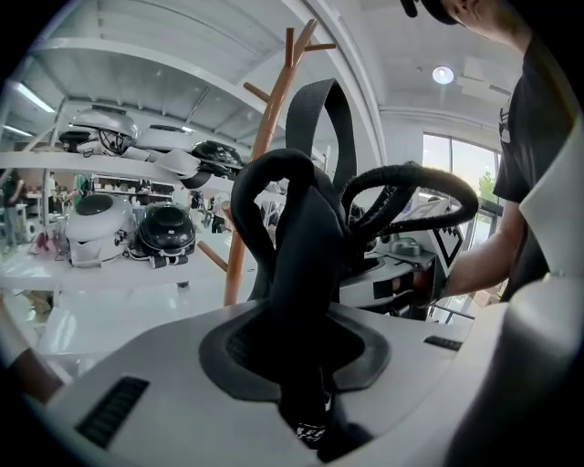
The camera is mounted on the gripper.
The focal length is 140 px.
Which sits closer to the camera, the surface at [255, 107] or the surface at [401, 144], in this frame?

surface at [255, 107]

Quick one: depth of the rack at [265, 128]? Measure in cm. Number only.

24.2

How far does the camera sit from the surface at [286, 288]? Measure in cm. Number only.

8.2

